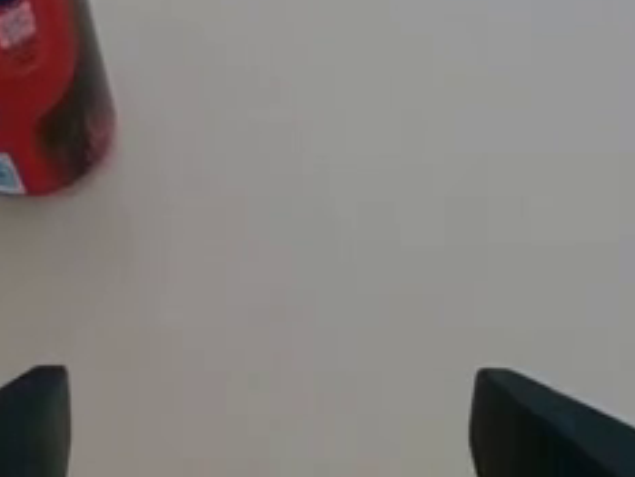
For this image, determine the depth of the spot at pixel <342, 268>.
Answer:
31.5 cm
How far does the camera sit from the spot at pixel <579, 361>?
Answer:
30.3 cm
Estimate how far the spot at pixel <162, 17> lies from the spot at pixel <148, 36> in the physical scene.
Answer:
1.2 cm
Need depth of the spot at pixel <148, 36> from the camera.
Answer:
36.6 cm
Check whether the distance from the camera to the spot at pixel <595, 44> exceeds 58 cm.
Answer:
no
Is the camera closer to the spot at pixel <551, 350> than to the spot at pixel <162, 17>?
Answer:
yes
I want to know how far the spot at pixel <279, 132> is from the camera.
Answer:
34.5 cm
